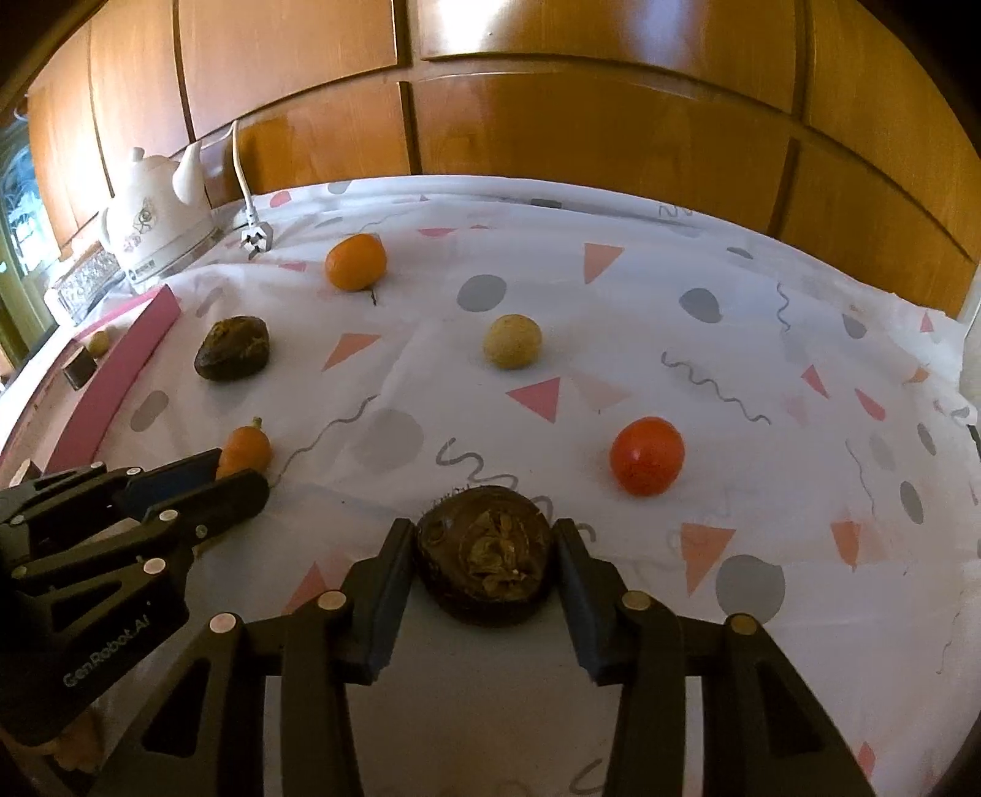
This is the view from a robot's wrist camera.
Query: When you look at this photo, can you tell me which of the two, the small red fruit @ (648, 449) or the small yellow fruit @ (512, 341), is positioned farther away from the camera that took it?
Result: It would be the small yellow fruit.
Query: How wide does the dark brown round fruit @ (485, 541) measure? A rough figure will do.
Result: My estimate is 4 centimetres.
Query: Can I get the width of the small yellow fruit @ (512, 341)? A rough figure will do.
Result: Around 3 centimetres, I'd say.
